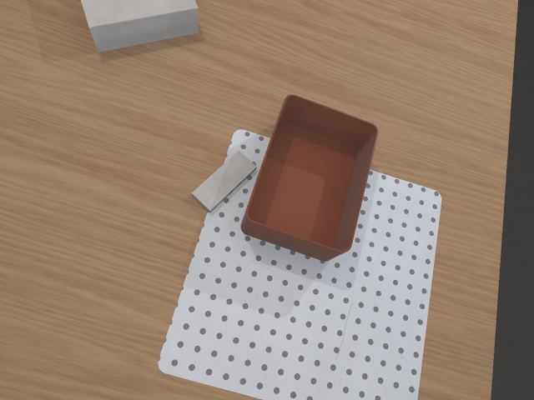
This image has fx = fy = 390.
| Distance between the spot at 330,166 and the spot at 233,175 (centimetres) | 14 |
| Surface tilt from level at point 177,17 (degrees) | 90 |
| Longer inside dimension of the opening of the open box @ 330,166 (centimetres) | 17 |
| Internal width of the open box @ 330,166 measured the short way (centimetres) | 12 |
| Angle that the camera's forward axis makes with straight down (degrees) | 19 |
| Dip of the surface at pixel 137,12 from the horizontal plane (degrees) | 0 |
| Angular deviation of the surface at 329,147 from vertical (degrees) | 90 |
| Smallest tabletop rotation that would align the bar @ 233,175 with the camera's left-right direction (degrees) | 47 |
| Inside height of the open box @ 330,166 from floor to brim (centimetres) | 6 |
